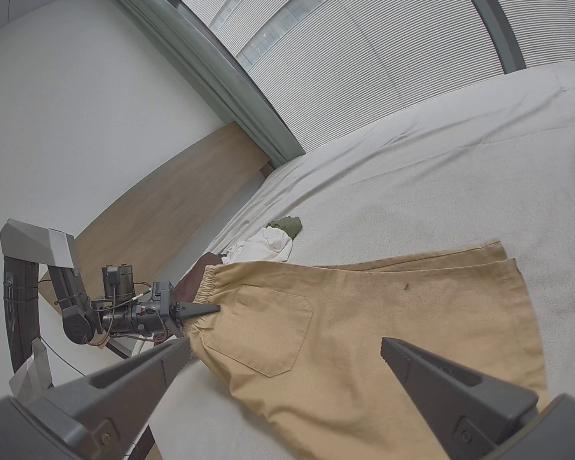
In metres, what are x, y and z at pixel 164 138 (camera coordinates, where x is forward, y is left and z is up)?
(1.027, 0.725, 0.552)

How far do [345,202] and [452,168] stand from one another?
0.826ft

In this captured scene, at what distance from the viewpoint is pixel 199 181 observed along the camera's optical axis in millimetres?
1070

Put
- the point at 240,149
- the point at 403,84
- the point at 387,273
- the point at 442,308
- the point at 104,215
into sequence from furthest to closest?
the point at 240,149
the point at 403,84
the point at 104,215
the point at 387,273
the point at 442,308

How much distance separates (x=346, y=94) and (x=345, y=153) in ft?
1.731

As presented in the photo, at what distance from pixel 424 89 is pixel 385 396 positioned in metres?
1.276

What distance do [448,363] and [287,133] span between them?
140.3cm

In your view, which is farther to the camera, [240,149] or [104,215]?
[240,149]

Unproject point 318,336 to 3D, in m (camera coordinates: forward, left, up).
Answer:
(0.240, -0.041, -0.138)

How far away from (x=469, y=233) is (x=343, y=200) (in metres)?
0.316

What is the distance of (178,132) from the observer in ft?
3.594

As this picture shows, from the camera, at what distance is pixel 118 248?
28.90 inches

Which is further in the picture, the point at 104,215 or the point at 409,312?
the point at 104,215

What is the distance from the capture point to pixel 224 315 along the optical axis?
31.3cm

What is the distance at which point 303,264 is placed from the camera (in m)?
0.415

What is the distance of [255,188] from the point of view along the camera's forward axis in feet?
4.516

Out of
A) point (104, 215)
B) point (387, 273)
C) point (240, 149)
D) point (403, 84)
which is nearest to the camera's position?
point (387, 273)

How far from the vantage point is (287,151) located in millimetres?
1355

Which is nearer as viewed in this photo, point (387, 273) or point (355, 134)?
point (387, 273)

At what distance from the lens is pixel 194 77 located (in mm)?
1145

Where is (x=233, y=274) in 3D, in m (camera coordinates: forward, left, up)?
(0.343, 0.096, -0.078)

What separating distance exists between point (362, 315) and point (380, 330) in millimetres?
32

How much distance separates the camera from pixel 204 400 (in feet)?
0.884
